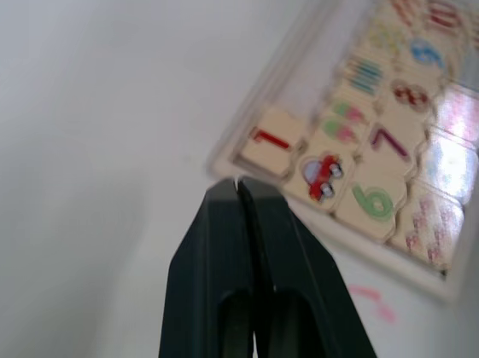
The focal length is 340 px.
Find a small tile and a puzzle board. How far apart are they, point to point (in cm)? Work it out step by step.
Small tile: at (373, 196), depth ≈ 16.0 cm
Puzzle board: at (358, 119), depth ≈ 17.7 cm
Offset in the image plane ≈ 3.8 cm
Depth offset = 17.7 - 16.0 = 1.7 cm
Distance = √(offset in the image plane² + depth offset²) = √(3.8² + 1.7²) = 4.2 cm
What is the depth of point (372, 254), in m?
0.152
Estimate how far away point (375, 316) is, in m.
0.143
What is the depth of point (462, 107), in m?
0.181
